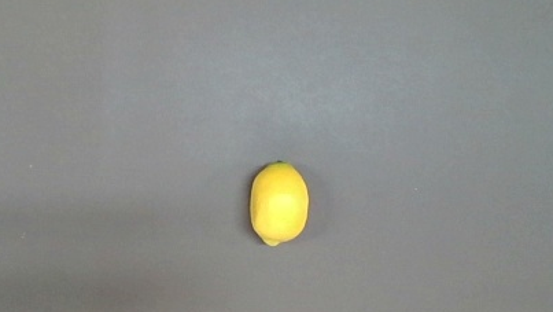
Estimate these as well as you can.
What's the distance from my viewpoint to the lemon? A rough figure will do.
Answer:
From the viewpoint of this photo, the lemon is 549mm away.
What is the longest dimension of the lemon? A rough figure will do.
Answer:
The estimated length of the lemon is 88mm.
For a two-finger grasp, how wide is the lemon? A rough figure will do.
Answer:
The span of the lemon from edge to edge is 61mm.
